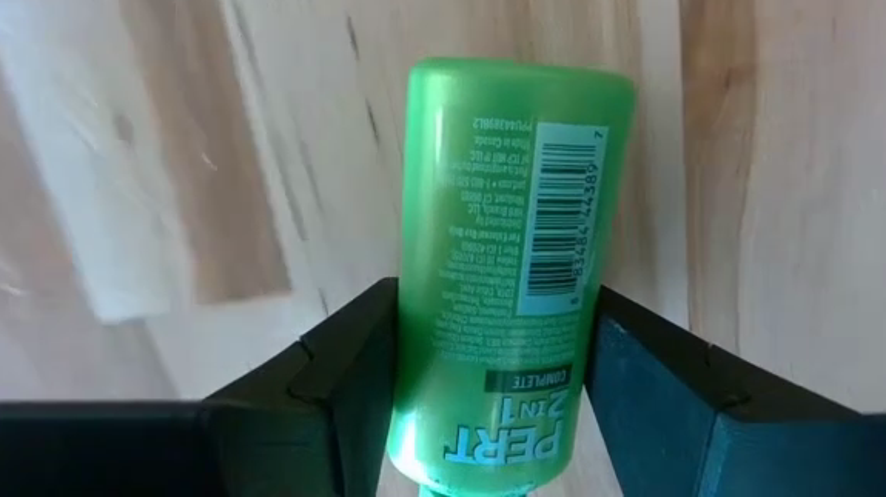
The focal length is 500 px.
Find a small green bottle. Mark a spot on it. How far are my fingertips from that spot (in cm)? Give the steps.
Where the fingertips would meet: at (488, 311), depth ≈ 11.0 cm
Small green bottle: at (503, 251), depth ≈ 8.0 cm
Forward = object depth − fingertip depth = 8.0 − 11.0 = -3.0 cm
Right of the fingertips ≈ 0.0 cm
Down from the fingertips ≈ -1.5 cm
Straight-line distance = √(forward² + right² + down²) = √((-3.0)² + 0.0² + (-1.5)²) = 3.4 cm
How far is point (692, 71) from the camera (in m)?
0.10
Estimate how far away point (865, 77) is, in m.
0.11
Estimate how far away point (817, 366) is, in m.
0.12
